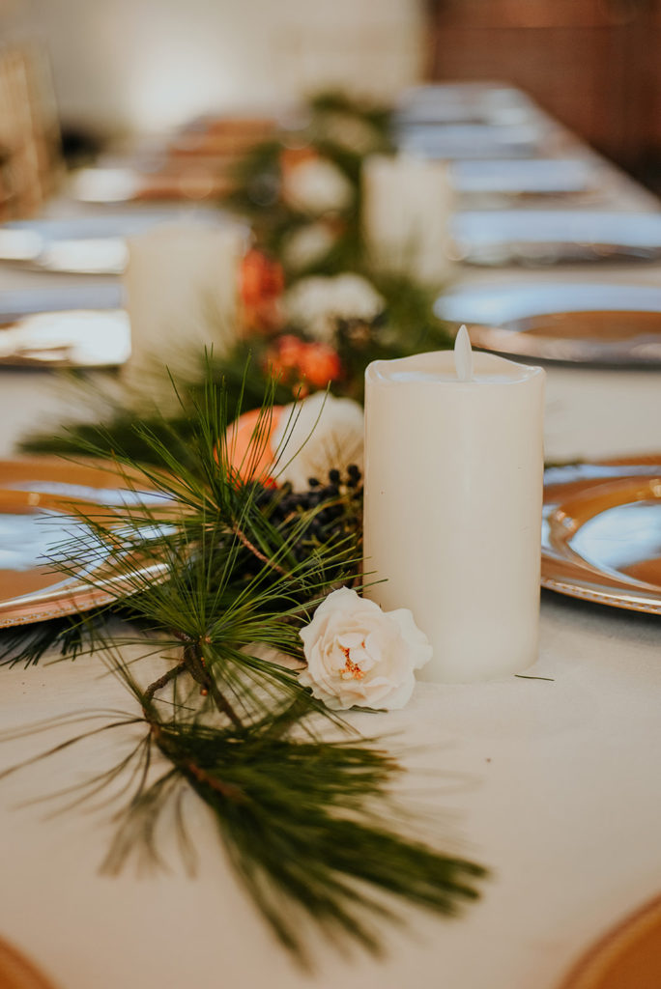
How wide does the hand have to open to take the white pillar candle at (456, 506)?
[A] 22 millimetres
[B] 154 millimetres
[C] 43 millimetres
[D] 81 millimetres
D
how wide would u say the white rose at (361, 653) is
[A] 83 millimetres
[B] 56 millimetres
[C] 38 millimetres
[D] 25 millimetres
B
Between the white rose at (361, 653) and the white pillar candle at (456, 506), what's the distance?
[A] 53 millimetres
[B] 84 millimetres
B
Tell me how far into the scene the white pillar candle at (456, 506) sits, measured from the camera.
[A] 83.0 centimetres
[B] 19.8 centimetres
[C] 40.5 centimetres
A
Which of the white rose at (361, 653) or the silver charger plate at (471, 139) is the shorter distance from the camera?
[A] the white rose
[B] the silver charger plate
A
